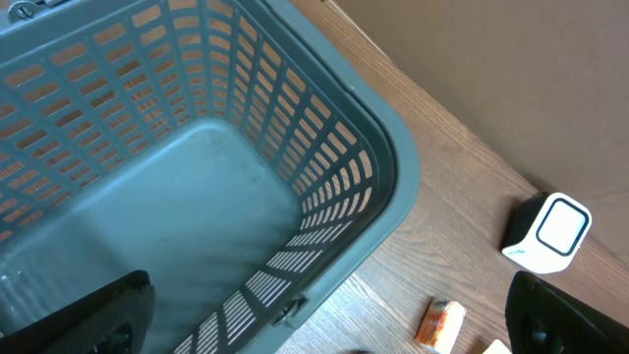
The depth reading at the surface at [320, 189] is 41 cm.
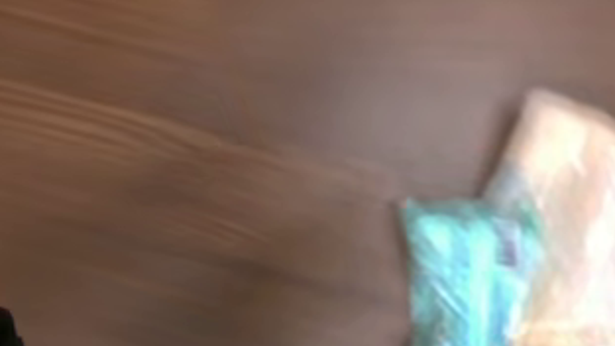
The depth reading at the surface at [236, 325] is 39 cm.
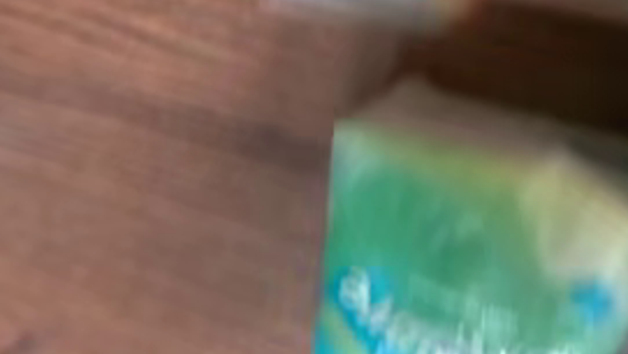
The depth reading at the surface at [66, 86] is 18 cm.
